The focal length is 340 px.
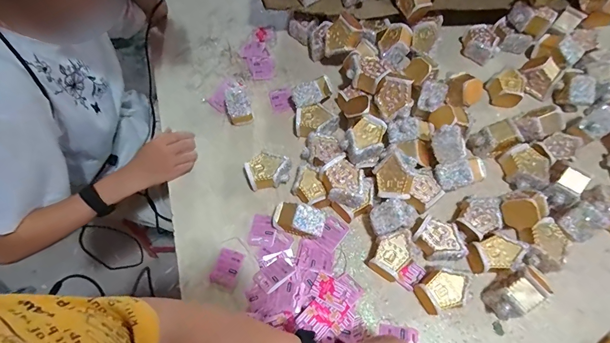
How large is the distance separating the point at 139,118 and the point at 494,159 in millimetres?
810

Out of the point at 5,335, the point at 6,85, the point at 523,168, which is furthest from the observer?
the point at 523,168

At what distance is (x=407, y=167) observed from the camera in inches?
21.62

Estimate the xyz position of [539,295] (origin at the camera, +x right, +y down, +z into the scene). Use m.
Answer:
(0.339, 0.180, 0.486)

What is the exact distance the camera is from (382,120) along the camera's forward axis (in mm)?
616

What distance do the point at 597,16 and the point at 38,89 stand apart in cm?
111.0

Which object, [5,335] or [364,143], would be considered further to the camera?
[364,143]

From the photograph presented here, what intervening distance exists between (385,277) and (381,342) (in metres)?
0.154

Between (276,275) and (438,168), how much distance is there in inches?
13.28

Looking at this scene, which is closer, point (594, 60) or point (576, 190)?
point (576, 190)

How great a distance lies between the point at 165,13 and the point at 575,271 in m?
0.984

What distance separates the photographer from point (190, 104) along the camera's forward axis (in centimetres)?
74.0

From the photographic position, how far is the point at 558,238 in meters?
0.549

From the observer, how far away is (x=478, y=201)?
577 mm

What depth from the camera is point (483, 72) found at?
0.794 meters

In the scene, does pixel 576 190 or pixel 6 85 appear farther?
pixel 576 190

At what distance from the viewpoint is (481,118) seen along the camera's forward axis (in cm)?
73.0

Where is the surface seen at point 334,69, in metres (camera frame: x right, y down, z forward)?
(0.066, -0.229, 0.758)

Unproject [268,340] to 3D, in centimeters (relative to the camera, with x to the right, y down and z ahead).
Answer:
(-3.7, 17.0, 33.8)

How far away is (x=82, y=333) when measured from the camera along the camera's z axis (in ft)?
0.735

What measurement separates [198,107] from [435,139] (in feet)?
1.625

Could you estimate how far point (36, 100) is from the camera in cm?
51.1

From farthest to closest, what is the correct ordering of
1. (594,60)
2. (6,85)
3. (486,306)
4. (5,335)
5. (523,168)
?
(594,60), (523,168), (486,306), (6,85), (5,335)
